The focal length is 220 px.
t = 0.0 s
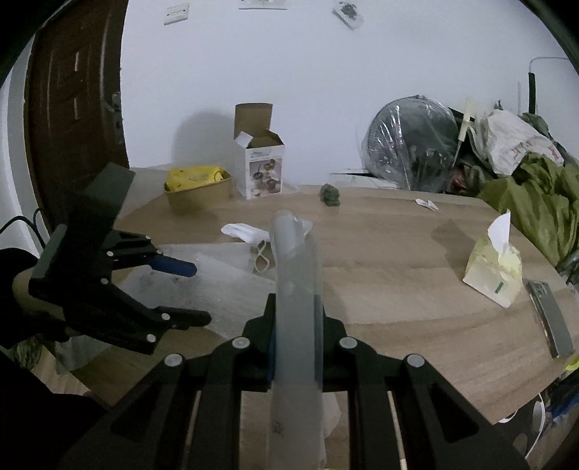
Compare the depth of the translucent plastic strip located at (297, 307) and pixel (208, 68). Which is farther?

Pixel (208, 68)

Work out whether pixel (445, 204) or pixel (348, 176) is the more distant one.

Pixel (348, 176)

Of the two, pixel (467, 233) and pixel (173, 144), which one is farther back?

Pixel (173, 144)

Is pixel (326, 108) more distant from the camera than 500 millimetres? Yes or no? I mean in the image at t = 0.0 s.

Yes

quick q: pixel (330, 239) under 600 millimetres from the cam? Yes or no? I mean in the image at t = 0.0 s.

Yes

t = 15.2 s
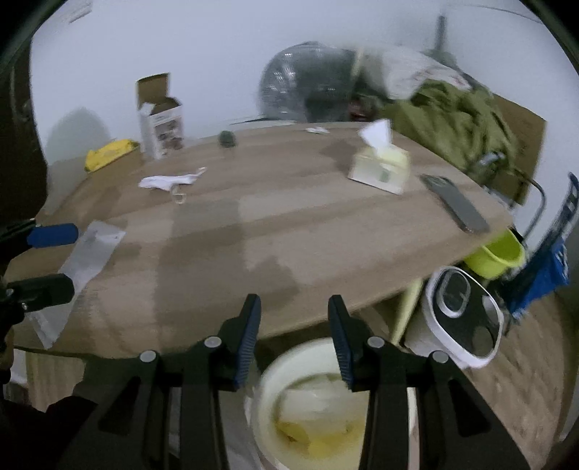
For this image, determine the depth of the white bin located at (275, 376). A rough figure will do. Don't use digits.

Two hundred seventy millimetres

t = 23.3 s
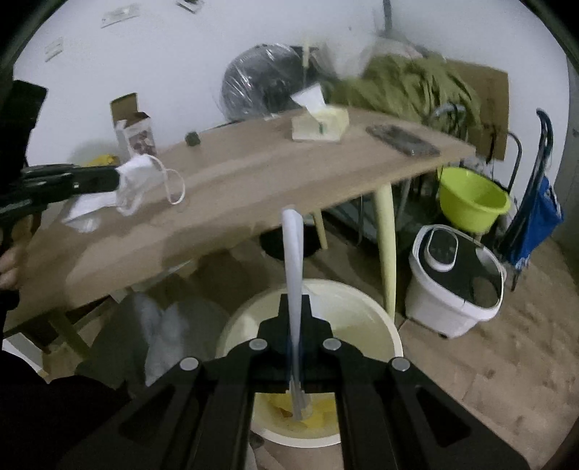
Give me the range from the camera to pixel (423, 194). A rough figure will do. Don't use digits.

One thousand three hundred fifty-three millimetres

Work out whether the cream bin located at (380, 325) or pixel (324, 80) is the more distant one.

Pixel (324, 80)

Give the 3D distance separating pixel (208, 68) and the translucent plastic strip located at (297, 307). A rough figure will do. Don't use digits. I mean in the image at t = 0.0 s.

Seven hundred ninety-nine millimetres

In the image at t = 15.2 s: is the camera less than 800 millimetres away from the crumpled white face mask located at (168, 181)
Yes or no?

Yes

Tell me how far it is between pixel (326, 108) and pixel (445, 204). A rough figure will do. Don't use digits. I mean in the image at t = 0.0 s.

Five hundred sixteen millimetres

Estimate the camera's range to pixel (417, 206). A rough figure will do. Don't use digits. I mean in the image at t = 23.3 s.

One thousand two hundred thirty-one millimetres

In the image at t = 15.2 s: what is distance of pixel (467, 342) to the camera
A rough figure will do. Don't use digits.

Five hundred two millimetres

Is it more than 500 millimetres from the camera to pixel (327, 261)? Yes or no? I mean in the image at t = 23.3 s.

Yes

